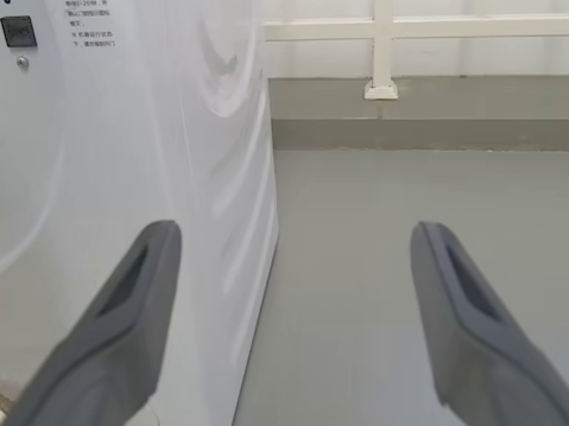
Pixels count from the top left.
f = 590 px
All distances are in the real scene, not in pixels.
Based on this photo, what's the distance between the point at column 284, row 46 and the point at column 314, row 319?
About 64.7 cm
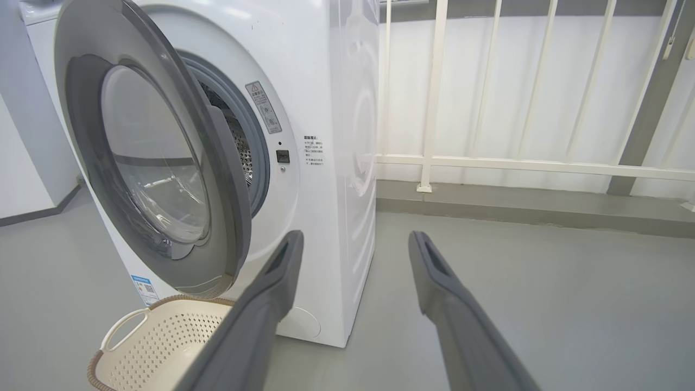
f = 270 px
Based on this photo, what's the distance between the point at column 587, row 67 and the basket at column 163, row 342?
About 150.6 cm
